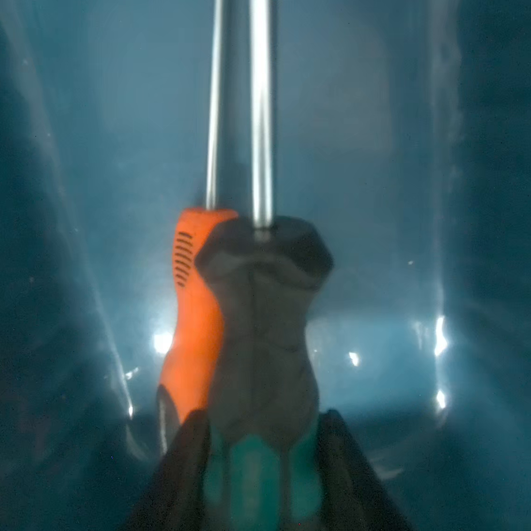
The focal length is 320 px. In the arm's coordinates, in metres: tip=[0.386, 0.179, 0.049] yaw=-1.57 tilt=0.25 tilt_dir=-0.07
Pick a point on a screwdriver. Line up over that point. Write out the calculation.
Screwdriver: pixel (191, 356)
Spot straight below the gripper: (263, 426)
Gap right in the image: about -0.023 m
Gap up in the image: about 0.015 m
Image right, in the arm's axes = (cos(yaw), sin(yaw)) = (cos(-1.57), sin(-1.57)) = (0.001, -1.000)
Image up, in the arm's axes = (-sin(yaw), cos(yaw)) = (1.000, 0.001)
Move = gap right * image right + gap up * image up = -0.023 * (0.001, -1.000) + 0.015 * (1.000, 0.001) = (0.015, 0.023) m
Target = tip + move = (0.386, 0.179) + (0.015, 0.023) = (0.401, 0.202) m
Length of the move = sqrt(0.015^2 + 0.023^2) = 0.027 m
Already lined up (within 0.02 m)? 0.027 >= 0.02, so no
